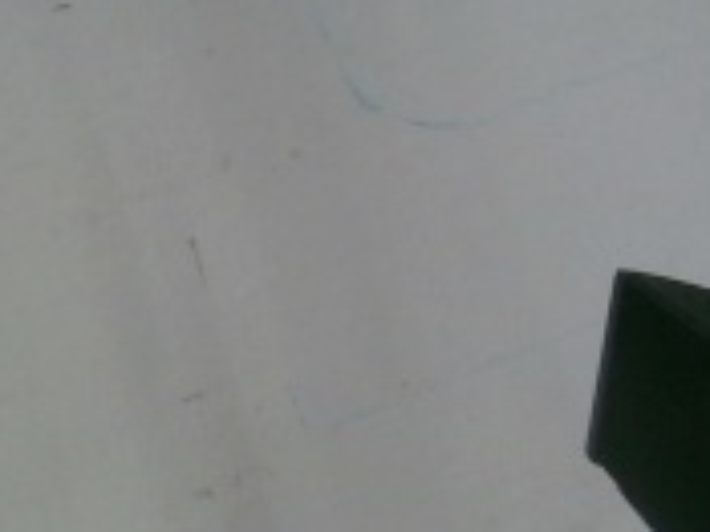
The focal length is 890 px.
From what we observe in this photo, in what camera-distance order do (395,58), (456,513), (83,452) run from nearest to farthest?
(83,452) < (456,513) < (395,58)

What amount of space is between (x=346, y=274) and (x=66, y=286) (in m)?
0.083

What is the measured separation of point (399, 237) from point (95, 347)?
97 mm

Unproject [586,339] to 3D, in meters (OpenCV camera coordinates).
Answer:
(0.068, 0.022, 0.285)

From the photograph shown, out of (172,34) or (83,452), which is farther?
(172,34)

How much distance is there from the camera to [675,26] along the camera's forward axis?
0.316 metres

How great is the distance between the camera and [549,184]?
29.2cm

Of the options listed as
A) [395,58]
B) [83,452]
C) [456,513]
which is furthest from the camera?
[395,58]

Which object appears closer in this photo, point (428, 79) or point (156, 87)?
point (156, 87)

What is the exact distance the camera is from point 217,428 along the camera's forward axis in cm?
25.0

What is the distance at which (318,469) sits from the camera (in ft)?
0.837

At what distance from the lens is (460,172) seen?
0.285 metres

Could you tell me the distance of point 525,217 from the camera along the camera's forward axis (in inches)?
11.32

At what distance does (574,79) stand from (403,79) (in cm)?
5.6

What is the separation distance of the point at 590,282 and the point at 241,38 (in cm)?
13.1

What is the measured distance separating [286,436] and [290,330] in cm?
3.1

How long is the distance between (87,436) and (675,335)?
184 millimetres

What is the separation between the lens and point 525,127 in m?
0.294

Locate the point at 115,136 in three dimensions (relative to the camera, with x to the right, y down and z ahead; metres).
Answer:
(-0.072, -0.039, 0.258)

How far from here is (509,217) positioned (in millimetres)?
286

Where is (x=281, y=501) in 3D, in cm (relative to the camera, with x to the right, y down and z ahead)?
(-2.1, 6.7, 25.1)

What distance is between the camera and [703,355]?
9.1 cm
